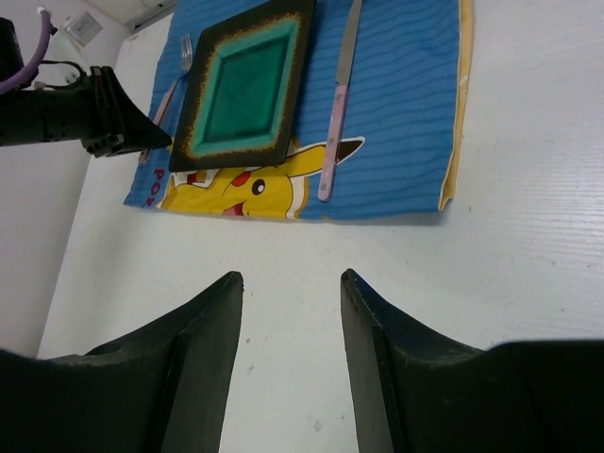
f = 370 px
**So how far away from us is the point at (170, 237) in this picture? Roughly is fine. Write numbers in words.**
four hundred ninety-seven millimetres

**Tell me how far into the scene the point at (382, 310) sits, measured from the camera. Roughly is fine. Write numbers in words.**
ninety-nine millimetres

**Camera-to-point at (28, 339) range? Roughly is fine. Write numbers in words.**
seven hundred four millimetres

